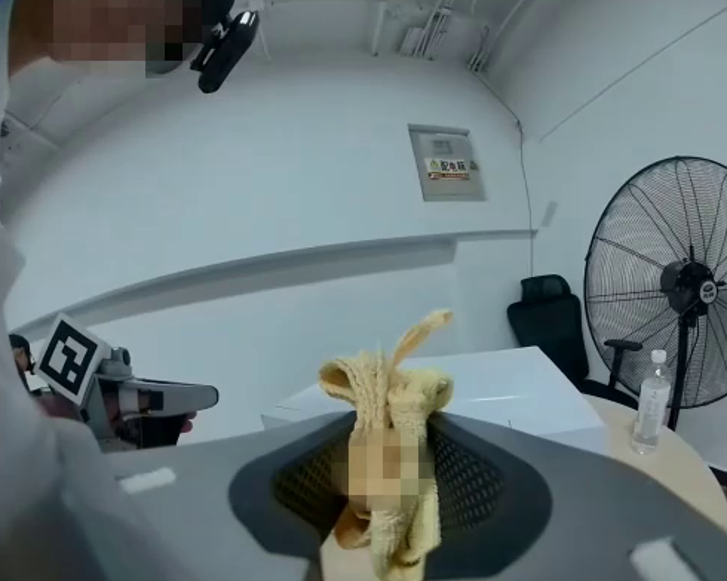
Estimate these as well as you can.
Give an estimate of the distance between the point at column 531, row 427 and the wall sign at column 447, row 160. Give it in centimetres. 155.3 cm
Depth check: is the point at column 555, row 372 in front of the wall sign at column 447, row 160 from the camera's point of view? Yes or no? yes
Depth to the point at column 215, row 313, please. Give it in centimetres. 124.7 cm
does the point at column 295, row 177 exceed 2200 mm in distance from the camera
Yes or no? no
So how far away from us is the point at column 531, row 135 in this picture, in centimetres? 118.9 cm
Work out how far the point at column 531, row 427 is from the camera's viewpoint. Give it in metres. 0.159 m
